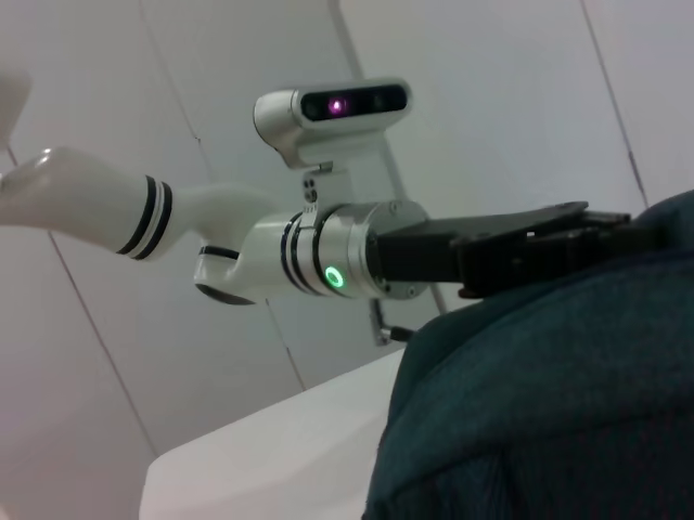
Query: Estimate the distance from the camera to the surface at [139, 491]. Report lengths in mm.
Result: 1398
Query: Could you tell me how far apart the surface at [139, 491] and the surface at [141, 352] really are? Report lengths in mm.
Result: 309
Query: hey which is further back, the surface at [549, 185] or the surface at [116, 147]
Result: surface at [116, 147]
